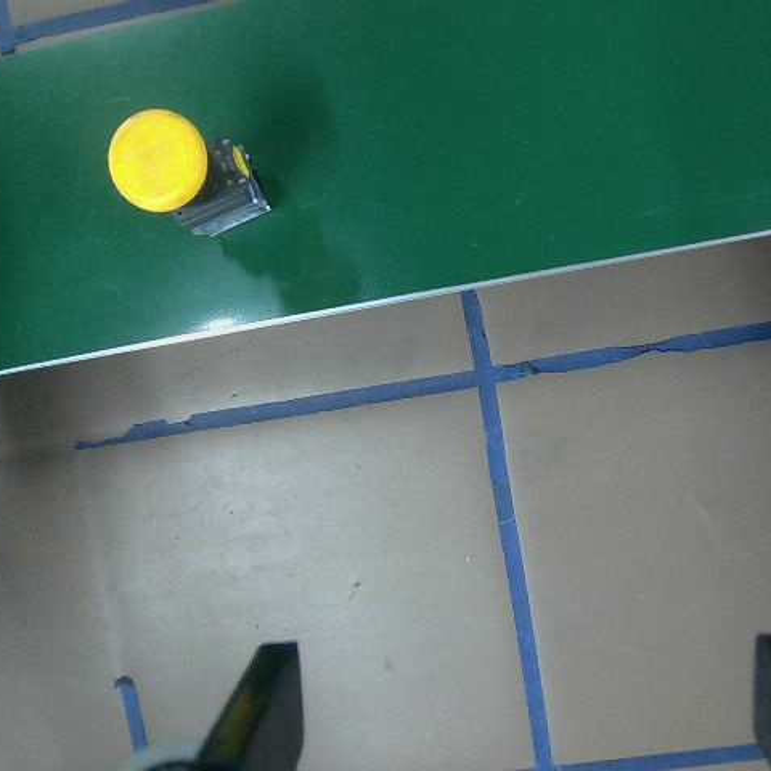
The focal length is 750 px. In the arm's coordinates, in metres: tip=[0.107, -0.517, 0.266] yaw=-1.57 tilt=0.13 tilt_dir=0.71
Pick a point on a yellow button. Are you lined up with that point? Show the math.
Yellow button: pixel (159, 151)
Going straight down, the gripper lands at: (529, 478)
Gap right in the image ≈ -0.139 m
Gap up in the image ≈ 0.149 m
Image right, in the arm's axes = (cos(yaw), sin(yaw)) = (cos(-1.57), sin(-1.57)) = (0.001, -1.000)
Image up, in the arm's axes = (-sin(yaw), cos(yaw)) = (1.000, 0.001)
Move = gap right × image right + gap up × image up = -0.139 × (0.001, -1.000) + 0.149 × (1.000, 0.001) = (0.149, 0.139) m
Target = tip + move = (0.107, -0.517) + (0.149, 0.139) = (0.256, -0.378) m
Distance to move = √(0.149² + 0.139²) = 0.204 m
Lined up (within 0.02 m)? 0.204 ≥ 0.02, so no
